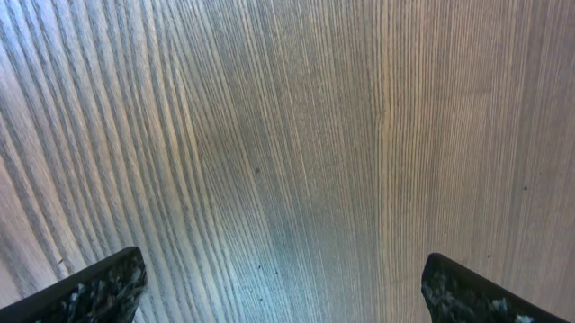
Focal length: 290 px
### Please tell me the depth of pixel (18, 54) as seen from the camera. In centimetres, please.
14.1

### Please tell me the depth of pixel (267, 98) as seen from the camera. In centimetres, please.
18.0

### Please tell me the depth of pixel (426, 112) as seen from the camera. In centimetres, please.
21.6

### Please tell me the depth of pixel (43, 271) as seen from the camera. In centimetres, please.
17.8

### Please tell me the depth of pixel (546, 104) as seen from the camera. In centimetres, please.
24.7

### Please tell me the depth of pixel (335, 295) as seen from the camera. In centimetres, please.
25.2

